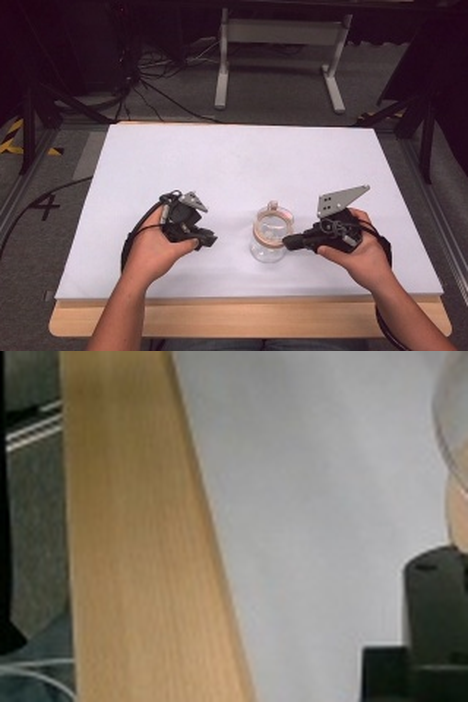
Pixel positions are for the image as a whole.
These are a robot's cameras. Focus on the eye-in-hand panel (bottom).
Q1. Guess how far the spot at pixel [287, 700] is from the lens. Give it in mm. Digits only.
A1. 221

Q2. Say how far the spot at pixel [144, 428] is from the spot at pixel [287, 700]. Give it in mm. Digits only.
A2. 157

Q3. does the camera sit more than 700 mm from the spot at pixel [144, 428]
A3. No.

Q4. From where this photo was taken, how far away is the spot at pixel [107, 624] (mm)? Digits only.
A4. 281

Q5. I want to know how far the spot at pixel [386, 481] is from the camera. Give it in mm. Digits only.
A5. 253

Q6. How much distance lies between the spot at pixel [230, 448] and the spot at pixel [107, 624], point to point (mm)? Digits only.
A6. 81

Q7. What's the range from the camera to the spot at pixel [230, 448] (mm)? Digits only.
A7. 292

